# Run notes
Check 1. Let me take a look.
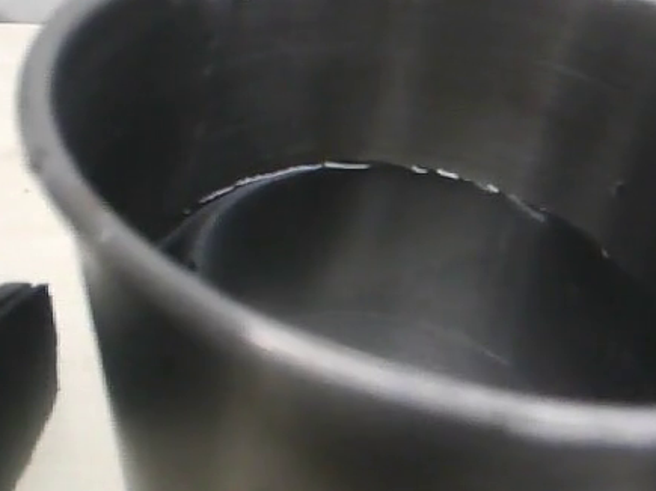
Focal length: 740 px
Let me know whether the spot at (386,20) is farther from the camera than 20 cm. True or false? False.
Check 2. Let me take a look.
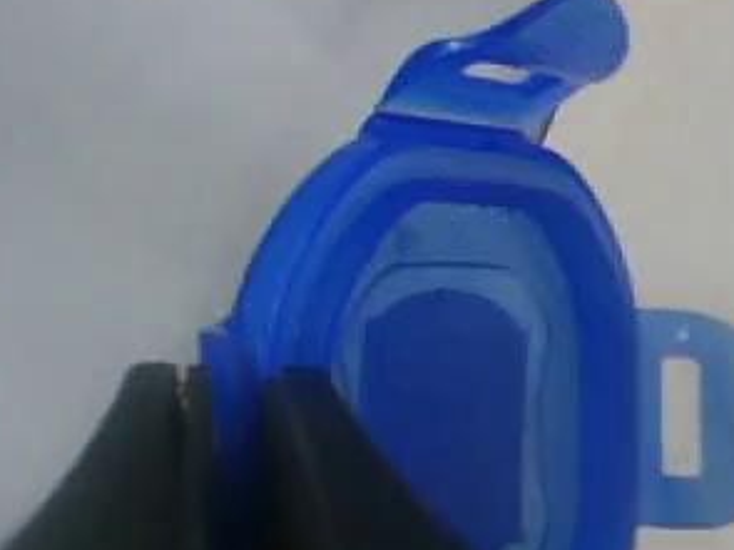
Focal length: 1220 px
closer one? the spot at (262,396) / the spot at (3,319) spot at (262,396)
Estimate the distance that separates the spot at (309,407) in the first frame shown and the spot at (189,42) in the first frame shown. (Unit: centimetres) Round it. 7
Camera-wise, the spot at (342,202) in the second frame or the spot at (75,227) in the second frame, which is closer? spot at (342,202) in the second frame
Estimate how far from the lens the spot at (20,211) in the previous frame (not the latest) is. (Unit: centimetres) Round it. 28
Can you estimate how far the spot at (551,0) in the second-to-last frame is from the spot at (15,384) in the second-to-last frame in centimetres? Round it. 10
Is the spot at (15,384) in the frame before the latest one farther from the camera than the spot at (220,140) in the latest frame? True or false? False.
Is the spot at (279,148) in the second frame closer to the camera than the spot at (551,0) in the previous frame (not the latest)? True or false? False.
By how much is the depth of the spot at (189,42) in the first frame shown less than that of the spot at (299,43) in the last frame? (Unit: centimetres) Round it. 39
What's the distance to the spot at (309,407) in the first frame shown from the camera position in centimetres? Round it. 5
